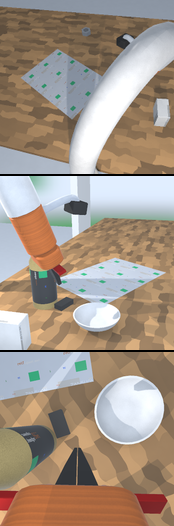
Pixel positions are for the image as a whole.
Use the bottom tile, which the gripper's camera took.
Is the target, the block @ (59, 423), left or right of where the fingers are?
left

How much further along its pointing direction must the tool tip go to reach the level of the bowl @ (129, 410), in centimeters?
8.2 cm

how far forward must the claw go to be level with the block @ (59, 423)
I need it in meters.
0.077 m

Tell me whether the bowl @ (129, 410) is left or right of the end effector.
right

